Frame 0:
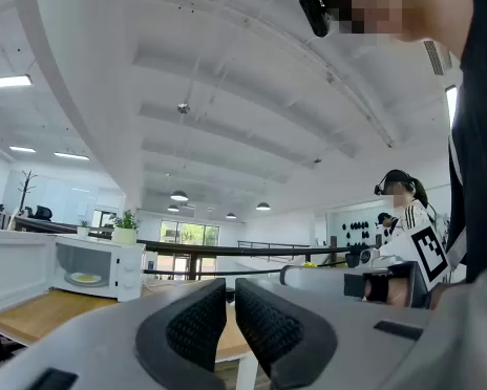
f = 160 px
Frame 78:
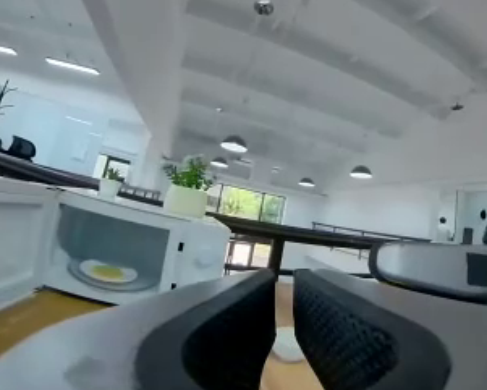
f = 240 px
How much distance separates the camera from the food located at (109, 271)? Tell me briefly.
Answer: 65 cm or so.
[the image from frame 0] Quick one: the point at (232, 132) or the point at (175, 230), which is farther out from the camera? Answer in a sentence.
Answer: The point at (175, 230) sits farther back.
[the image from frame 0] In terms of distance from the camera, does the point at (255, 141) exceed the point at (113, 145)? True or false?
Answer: true
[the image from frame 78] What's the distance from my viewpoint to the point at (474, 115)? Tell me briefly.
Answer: 343 cm, roughly.
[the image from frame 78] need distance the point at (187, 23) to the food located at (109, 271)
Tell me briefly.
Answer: approx 369 cm
